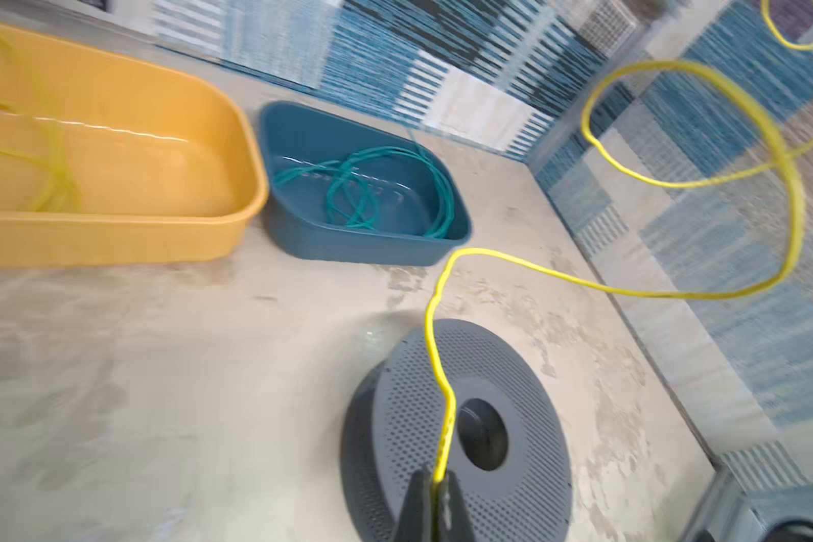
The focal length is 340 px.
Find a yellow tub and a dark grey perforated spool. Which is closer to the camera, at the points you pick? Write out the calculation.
Yellow tub: pixel (159, 141), depth ≈ 32.6 cm
Dark grey perforated spool: pixel (516, 496), depth ≈ 27.0 cm
Comparison: 27.0 < 32.6
Closer: dark grey perforated spool
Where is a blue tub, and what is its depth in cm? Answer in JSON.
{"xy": [302, 135], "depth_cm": 39.4}
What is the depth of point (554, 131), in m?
0.840
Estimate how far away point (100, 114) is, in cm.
29.7
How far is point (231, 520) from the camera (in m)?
0.224
